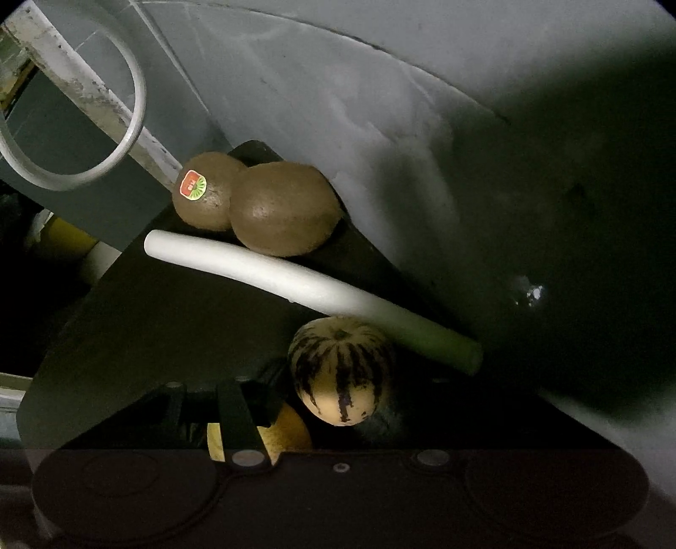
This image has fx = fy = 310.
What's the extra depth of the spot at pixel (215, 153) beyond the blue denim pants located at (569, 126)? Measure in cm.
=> no blue denim pants visible
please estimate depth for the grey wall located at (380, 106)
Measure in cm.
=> about 7.7 cm
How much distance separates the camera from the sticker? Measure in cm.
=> about 18.5 cm
